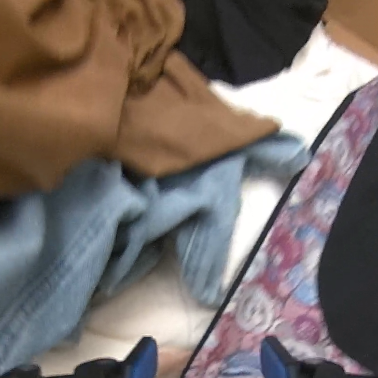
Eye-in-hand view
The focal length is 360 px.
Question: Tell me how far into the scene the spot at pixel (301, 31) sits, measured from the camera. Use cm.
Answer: Estimated at 36.8 centimetres.

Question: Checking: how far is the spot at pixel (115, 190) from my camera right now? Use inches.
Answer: Around 6.9 inches.

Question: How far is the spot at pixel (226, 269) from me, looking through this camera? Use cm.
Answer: Somewhere near 25.1 centimetres.

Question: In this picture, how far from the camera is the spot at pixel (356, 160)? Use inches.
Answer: Depth: 12.6 inches.

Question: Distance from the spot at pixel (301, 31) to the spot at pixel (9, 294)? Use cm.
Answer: Looks like 38.3 centimetres.

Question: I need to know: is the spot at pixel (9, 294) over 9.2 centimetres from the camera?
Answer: yes

